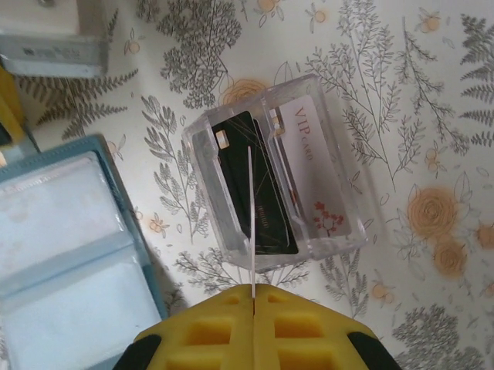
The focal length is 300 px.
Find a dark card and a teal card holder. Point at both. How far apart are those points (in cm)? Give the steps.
Dark card: pixel (239, 132), depth ≈ 18.5 cm
Teal card holder: pixel (79, 290), depth ≈ 20.4 cm
Difference across the image ≈ 15.1 cm
Depth difference = 20.4 - 18.5 = 1.9 cm
Distance = √(difference across the image² + depth difference²) = √(15.1² + 1.9²) = 15.2 cm
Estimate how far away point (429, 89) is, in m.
0.242
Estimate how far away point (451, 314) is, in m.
0.251
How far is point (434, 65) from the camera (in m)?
0.242
